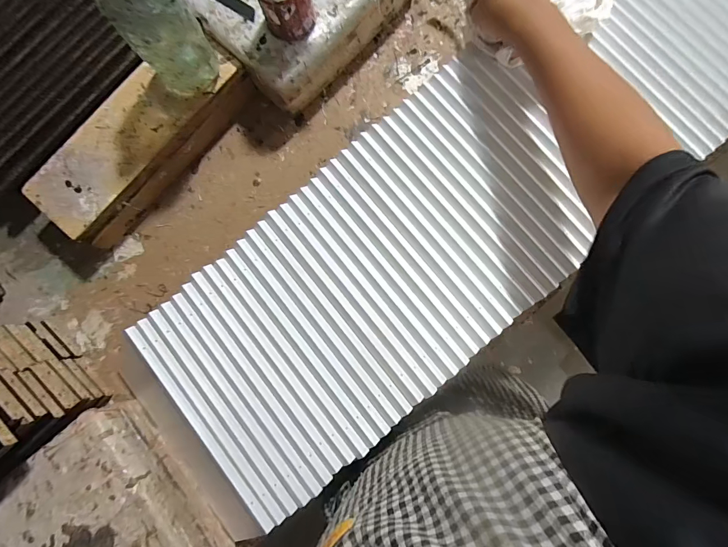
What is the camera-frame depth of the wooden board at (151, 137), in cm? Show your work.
Opposite edges: (226, 52), (57, 228)
Actual span parallel to the image plane: about 34.3 cm
Apparent span = sqrt((226 - 57)^2 + (228 - 52)^2) = 244 px
Focal length: about 380 px
Depth = focal length * actual span / apparent span = 380 * 34.3 / 244 = 53.4 cm
